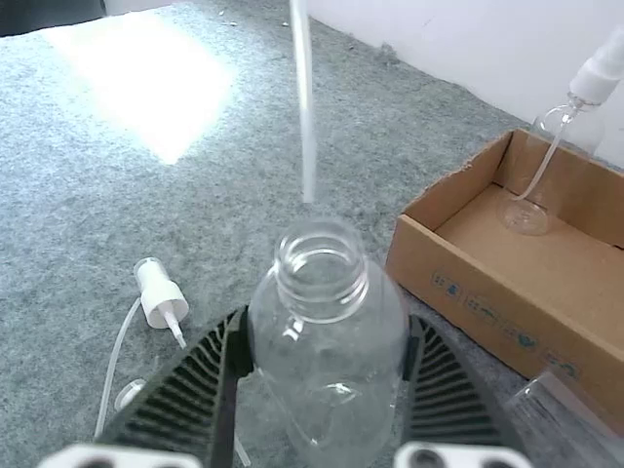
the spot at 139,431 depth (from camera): 8.1 centimetres.
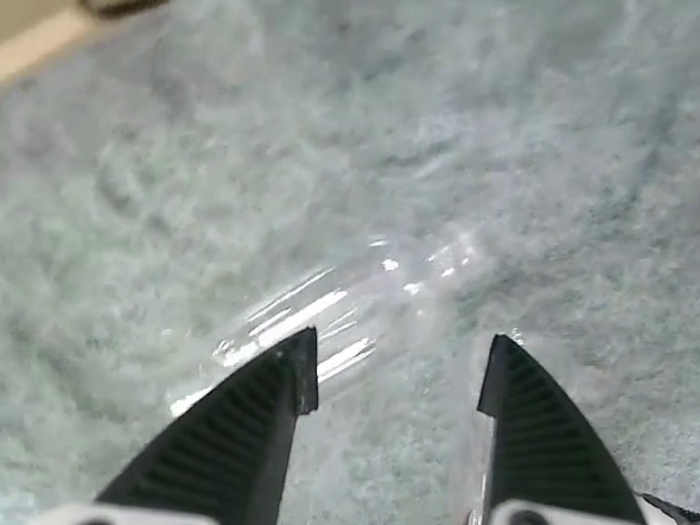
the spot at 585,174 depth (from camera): 17.8 centimetres.
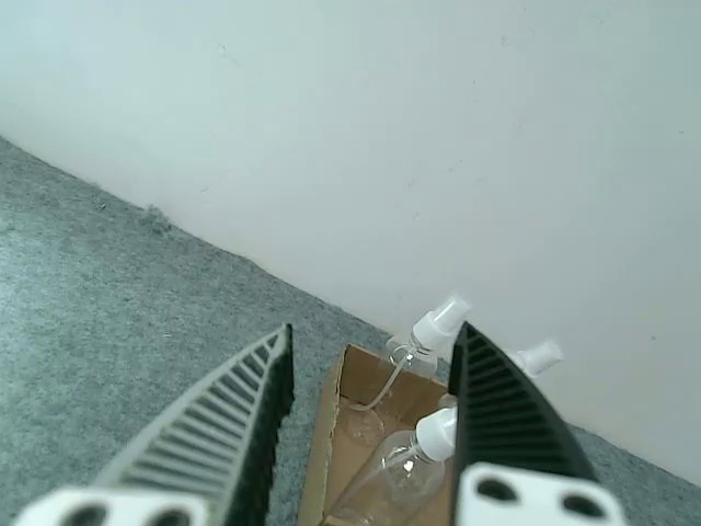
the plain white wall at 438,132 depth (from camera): 43.5 centimetres.
